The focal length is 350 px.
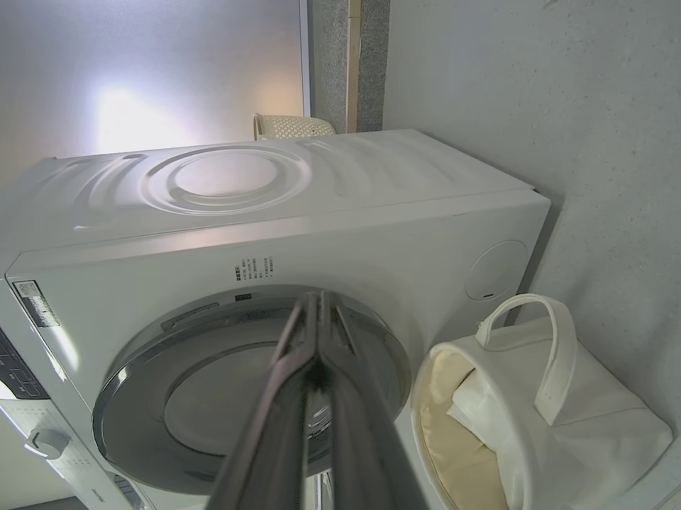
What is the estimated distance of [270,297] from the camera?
0.437 meters

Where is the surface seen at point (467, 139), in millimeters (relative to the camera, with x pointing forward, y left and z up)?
(758, -268, 247)

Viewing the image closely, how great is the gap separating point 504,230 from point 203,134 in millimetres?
1098

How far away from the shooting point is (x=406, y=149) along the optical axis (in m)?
0.756

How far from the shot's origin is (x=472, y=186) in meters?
0.576

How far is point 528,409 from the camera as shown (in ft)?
1.337

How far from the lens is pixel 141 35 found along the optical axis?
102.6 cm

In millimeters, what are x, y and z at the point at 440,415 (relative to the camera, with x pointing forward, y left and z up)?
(673, -188, -304)

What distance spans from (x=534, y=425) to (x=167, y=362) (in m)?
0.444

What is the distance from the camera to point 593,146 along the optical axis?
49.4 centimetres

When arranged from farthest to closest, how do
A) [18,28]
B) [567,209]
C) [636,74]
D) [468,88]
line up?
[18,28] > [468,88] > [567,209] > [636,74]

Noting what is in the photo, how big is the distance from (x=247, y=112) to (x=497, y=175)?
95.8 centimetres

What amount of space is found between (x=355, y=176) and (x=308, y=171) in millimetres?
84

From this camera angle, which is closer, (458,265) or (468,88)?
(458,265)

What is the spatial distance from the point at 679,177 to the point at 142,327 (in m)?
0.663

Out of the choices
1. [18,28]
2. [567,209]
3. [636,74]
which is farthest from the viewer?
[18,28]

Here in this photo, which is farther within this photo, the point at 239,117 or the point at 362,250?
the point at 239,117

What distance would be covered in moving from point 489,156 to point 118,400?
74.6cm

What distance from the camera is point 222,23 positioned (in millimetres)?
1090

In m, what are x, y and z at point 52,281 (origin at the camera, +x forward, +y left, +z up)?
(0.370, 0.325, -0.030)

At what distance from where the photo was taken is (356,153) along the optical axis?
28.48 inches

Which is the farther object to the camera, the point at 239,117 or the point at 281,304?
the point at 239,117

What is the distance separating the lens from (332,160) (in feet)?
2.232
